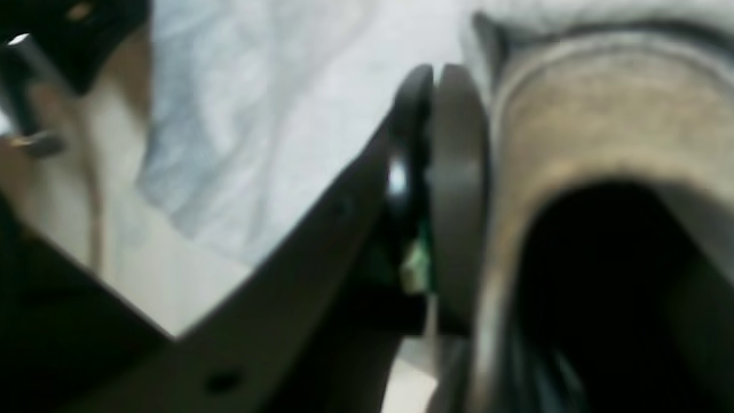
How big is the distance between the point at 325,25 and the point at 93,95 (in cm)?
21.9

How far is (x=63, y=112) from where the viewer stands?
44.0 cm

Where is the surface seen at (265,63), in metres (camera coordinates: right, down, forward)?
(-0.043, -0.063, 0.284)

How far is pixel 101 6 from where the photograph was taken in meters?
0.323

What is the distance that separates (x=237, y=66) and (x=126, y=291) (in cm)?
16.9

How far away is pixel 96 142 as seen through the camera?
41.2 cm

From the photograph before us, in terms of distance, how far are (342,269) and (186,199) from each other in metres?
0.272

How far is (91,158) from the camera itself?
41.8 centimetres

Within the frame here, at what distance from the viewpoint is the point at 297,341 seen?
2.60 inches

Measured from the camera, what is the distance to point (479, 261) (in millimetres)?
90

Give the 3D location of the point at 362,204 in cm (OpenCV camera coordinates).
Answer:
(0.0, 0.0, 8.7)

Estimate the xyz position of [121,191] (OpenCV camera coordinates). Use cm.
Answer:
(-13.6, -1.0, 39.3)

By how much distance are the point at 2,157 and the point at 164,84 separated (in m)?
0.251

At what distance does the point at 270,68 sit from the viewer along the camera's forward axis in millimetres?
282

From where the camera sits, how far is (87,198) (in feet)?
1.389

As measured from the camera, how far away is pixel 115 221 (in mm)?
402

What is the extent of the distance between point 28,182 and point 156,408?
0.476m
